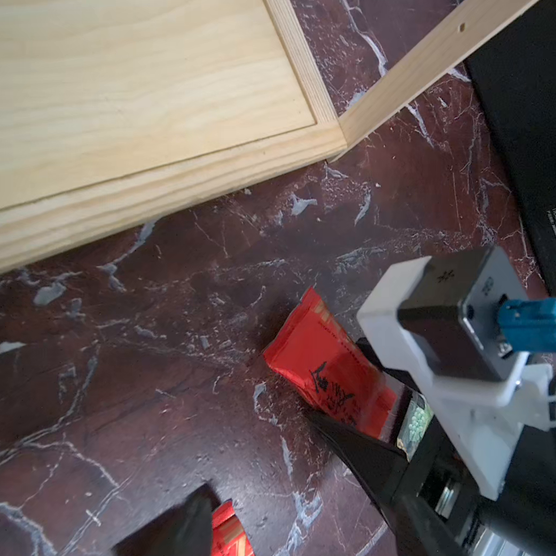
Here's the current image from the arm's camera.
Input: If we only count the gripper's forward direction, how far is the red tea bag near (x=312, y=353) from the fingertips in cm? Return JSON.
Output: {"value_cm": 12}
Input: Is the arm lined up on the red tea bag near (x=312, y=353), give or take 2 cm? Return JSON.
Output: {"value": false}
